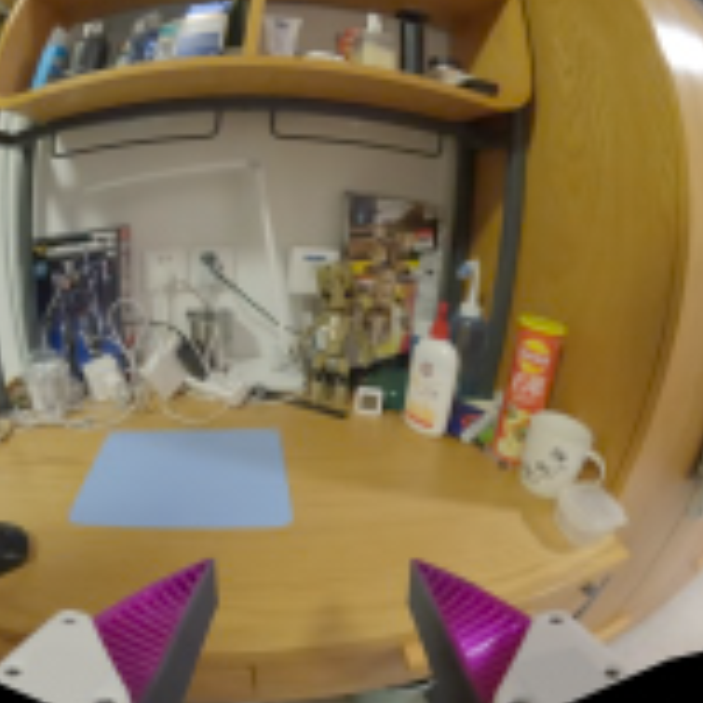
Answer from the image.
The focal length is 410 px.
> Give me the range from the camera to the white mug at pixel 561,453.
46.2 cm
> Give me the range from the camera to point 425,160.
78.8 cm
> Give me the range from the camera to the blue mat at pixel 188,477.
46.3 cm
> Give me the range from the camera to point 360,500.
46.1 cm
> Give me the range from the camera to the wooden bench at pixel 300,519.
41.9 cm
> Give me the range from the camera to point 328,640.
27.5 cm
